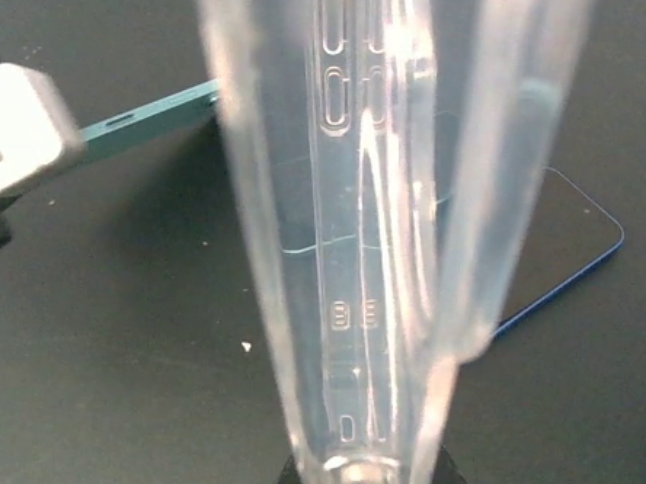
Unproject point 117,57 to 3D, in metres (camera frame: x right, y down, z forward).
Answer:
(-0.172, -0.155, 0.489)

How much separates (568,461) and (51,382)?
288 mm

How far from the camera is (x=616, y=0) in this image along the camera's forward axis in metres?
0.431

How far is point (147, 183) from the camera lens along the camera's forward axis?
1.338ft

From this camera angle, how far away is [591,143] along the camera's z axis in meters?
0.365

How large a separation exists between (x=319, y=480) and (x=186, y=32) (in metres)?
0.481

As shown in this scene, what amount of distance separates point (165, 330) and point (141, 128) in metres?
0.125

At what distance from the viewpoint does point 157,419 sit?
12.39 inches

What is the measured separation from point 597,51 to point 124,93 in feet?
1.186

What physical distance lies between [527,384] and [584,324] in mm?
48

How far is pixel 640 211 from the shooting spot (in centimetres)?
33.3

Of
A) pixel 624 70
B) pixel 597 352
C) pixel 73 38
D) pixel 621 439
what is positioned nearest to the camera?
pixel 621 439

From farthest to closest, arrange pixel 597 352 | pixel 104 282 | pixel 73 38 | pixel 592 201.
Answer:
pixel 73 38
pixel 104 282
pixel 592 201
pixel 597 352

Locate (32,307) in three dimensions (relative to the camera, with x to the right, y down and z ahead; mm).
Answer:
(-184, 42, 368)

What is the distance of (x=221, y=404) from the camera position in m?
0.313

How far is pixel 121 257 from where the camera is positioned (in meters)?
0.377

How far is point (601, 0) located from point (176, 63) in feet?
1.112

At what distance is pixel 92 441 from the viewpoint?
31.4 centimetres

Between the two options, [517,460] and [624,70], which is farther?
[624,70]

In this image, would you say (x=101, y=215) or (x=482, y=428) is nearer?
(x=482, y=428)

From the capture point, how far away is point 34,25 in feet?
1.748

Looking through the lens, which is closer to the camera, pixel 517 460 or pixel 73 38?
pixel 517 460

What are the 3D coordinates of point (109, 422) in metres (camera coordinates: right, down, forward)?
(-0.119, 0.101, 0.319)
